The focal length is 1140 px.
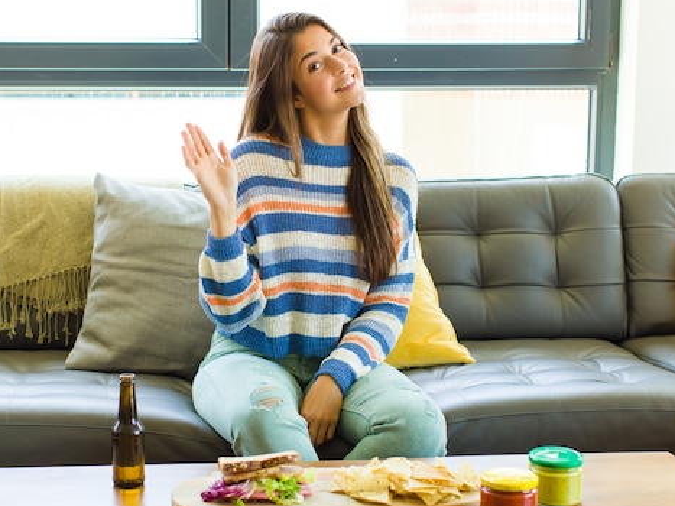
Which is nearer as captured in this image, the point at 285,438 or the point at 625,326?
the point at 285,438

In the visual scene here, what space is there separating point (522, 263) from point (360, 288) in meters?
0.71

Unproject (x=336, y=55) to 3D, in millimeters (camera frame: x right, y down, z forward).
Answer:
(-3, -411, 2367)

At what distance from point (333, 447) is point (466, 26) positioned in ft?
5.35

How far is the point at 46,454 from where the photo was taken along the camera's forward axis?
2111mm

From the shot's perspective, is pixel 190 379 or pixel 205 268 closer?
pixel 205 268

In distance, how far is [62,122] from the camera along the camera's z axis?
10.6ft

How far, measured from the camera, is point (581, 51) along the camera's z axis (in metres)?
3.37

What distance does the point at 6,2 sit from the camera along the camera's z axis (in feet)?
10.3

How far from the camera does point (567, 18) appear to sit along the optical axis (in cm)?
340

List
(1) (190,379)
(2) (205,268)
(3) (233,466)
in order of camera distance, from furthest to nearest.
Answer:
(1) (190,379) → (2) (205,268) → (3) (233,466)

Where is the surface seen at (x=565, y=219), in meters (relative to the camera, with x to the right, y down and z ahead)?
(0.60, -0.09, 2.98)

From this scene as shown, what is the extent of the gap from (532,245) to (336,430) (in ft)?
3.23

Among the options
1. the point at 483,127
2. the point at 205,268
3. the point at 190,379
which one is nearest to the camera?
the point at 205,268

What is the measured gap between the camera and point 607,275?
9.63 ft

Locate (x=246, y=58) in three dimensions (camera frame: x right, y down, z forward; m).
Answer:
(-0.26, -0.55, 3.21)

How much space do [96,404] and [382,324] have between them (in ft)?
1.93

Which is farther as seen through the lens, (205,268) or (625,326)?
(625,326)

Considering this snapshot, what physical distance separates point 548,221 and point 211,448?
1.23 metres

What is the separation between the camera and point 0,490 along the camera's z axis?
163 centimetres

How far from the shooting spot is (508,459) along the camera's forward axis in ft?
5.91

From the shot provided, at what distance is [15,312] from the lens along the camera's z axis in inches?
106

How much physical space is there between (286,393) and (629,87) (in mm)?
1772
